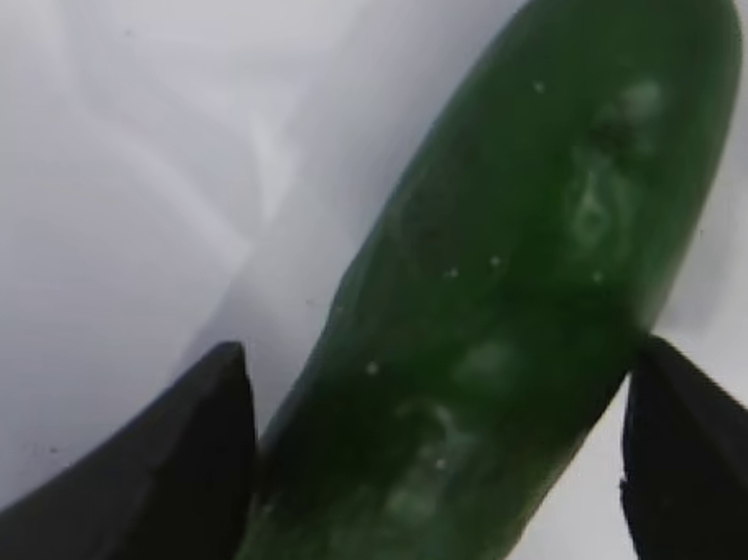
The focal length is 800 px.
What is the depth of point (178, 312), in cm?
16.7
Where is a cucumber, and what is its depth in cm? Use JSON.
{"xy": [520, 307], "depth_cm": 9.3}
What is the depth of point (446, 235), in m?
0.095
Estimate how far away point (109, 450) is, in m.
0.086
